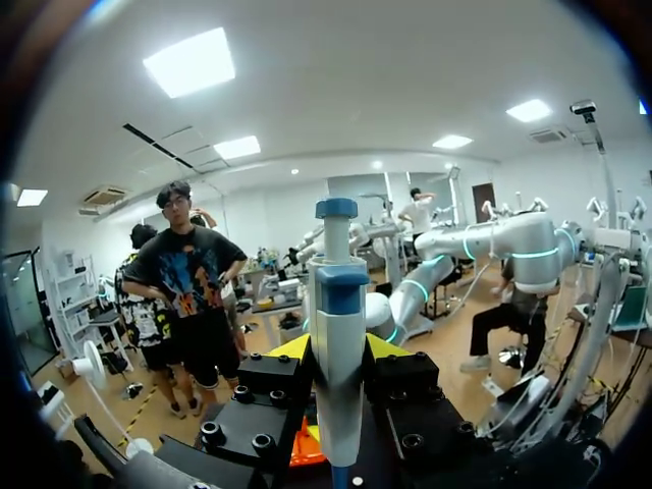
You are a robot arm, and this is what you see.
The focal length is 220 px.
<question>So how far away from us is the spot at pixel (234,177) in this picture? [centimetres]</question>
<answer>363.3 centimetres</answer>
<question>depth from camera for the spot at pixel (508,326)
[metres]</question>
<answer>1.309 metres</answer>
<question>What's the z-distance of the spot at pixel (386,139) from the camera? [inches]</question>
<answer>127.5 inches</answer>
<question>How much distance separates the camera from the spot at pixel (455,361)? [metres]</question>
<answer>1.602 metres</answer>
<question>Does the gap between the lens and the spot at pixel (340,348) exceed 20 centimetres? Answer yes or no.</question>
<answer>no</answer>
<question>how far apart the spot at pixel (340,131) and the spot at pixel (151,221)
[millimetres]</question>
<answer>5244 millimetres</answer>
